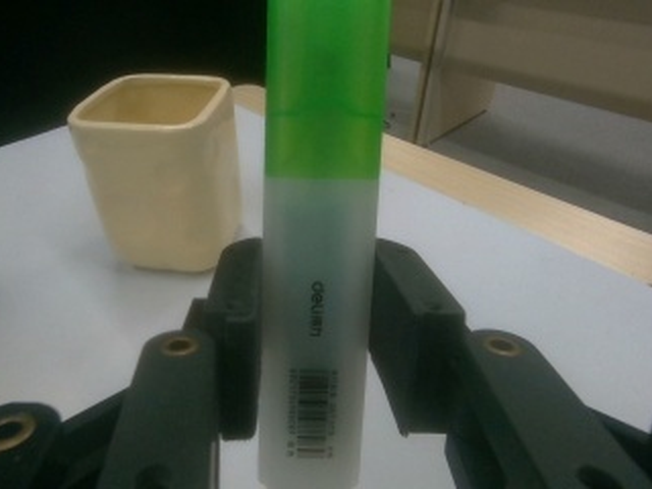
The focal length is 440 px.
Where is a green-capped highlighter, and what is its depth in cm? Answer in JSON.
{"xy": [327, 53], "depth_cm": 7.9}
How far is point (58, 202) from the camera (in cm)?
39.3
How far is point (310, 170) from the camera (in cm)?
8.3
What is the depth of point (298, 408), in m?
0.09
